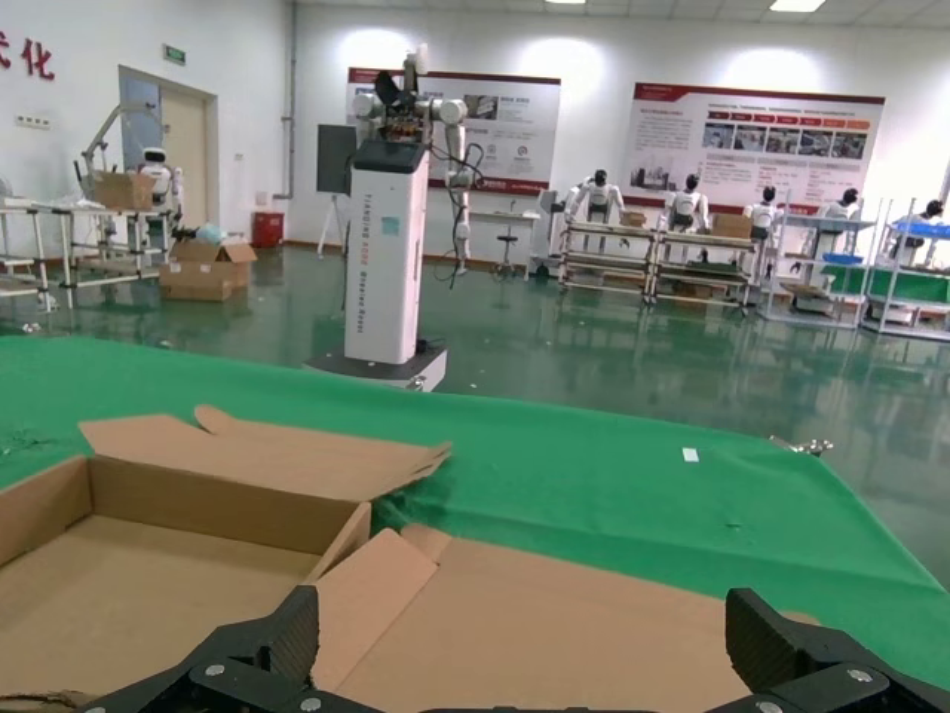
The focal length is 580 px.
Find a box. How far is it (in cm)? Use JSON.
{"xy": [120, 192], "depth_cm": 464.4}
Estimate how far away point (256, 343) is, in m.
3.757
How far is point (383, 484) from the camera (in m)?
0.505
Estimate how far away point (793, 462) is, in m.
0.703
